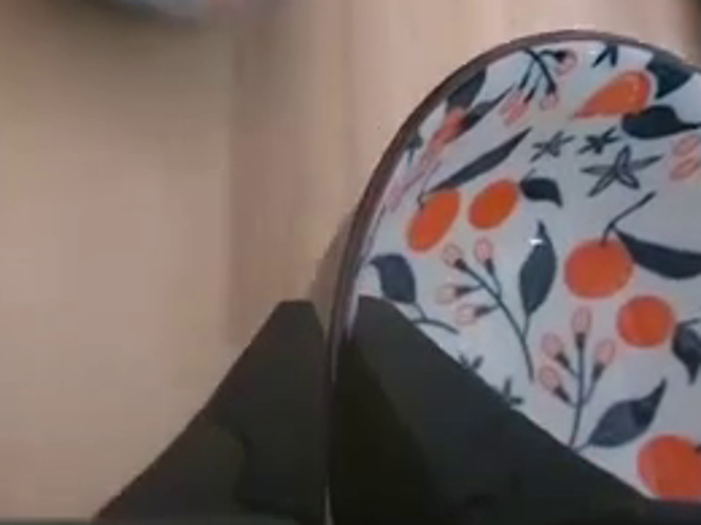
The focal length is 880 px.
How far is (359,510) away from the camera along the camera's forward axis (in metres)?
0.09

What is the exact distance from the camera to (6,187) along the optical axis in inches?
10.18

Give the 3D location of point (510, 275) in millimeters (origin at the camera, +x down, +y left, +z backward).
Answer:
(2, -29, -165)

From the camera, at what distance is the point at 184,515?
0.06 metres

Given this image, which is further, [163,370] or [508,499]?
[163,370]

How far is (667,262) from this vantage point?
0.17 meters

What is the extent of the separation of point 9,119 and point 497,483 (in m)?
0.24

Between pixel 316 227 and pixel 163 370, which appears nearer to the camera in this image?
pixel 163 370

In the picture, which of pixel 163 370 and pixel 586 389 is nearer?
pixel 586 389

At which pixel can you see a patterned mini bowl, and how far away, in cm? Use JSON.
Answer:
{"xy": [616, 281], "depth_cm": 17.3}

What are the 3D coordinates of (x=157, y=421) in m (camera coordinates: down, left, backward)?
(0.048, 0.059, -0.264)

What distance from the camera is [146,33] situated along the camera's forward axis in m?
0.30

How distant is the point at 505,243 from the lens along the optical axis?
0.540ft

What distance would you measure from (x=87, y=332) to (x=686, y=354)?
0.547 feet

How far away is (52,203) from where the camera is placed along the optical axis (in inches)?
10.43

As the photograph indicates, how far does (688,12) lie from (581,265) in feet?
1.18

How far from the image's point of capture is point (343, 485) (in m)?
0.09

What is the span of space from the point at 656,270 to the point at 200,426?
4.88 inches
